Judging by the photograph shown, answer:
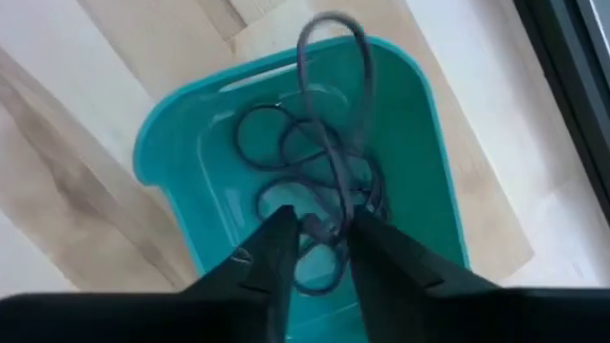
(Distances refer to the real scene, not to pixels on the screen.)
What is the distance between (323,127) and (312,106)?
0.039 ft

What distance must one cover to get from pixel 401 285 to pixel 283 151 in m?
0.11

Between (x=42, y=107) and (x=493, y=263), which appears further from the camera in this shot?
(x=493, y=263)

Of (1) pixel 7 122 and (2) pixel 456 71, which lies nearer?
(1) pixel 7 122

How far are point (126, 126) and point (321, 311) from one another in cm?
14.1

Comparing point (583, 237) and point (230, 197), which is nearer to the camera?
point (230, 197)

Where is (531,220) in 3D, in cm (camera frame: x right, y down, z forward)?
(13.8, 3.0, 21.1)

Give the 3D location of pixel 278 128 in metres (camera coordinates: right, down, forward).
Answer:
(-0.013, -0.021, 0.169)

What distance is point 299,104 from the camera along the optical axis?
0.546ft

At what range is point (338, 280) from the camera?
19.1 cm

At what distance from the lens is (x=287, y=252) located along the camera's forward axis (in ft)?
0.25

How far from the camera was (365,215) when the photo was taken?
0.10 meters

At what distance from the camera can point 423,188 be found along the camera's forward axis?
0.15m

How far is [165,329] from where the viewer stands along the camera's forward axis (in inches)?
1.34

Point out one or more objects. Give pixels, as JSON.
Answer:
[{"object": "teal basket", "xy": [171, 135]}, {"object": "dark rubber band", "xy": [340, 167]}]

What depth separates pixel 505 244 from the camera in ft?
0.69

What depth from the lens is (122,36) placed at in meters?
0.15

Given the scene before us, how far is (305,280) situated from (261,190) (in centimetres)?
5.7
